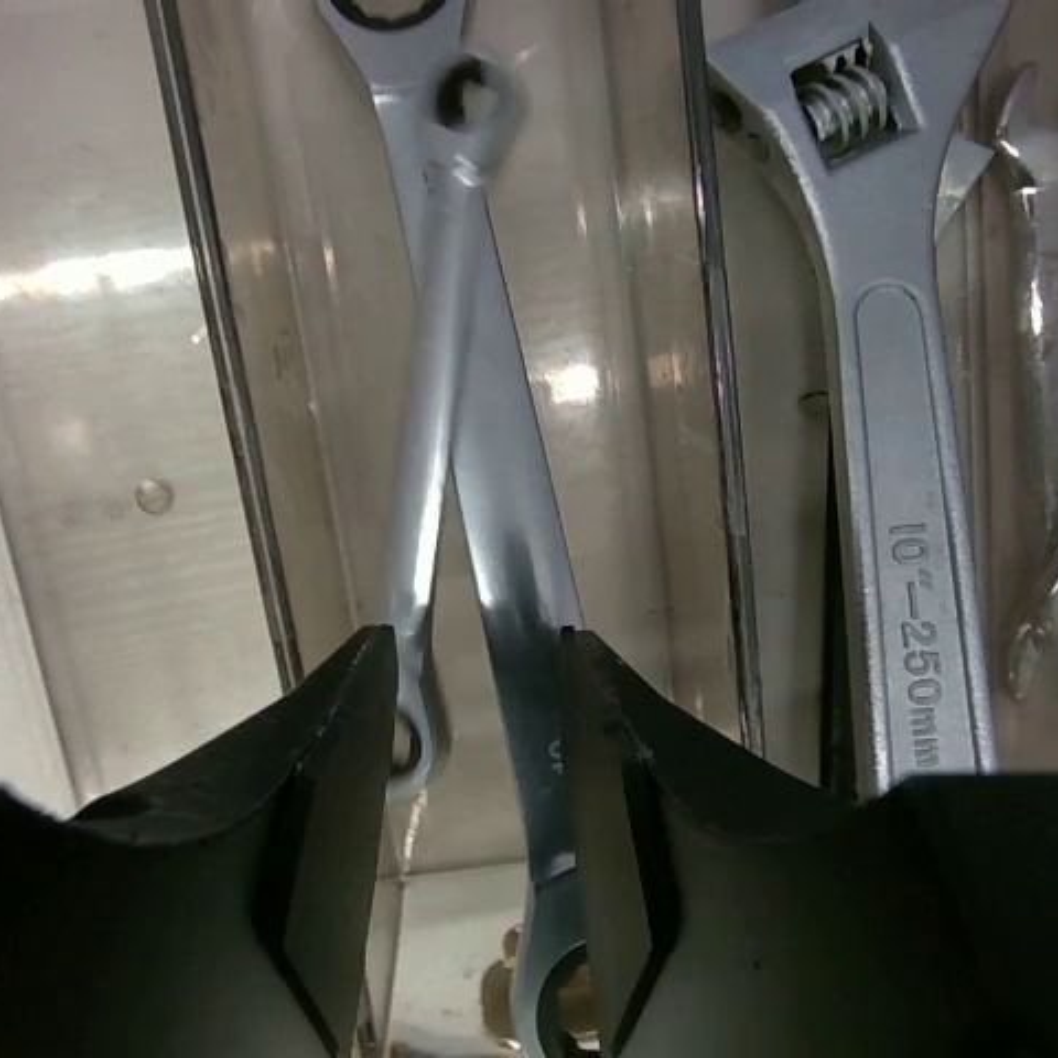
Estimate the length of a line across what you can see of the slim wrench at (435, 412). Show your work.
Physical size ≈ 14.1 cm
Edge pixels: (393, 796), (476, 56)
Size in the image = √((476 − 393)² + (796 − 56)²) = 745 px
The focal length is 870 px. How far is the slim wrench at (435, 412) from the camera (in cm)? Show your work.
Distance = focal length × physical size ÷ size in the image = 870 × 14.1 ÷ 745 = 16.5 cm
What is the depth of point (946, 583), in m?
0.16
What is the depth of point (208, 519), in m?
0.20
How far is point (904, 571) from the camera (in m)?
0.16
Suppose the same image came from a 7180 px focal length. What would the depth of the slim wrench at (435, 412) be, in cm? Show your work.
Distance = focal length × physical size ÷ size in the image = 7180 × 14.1 ÷ 745 = 135.9 cm
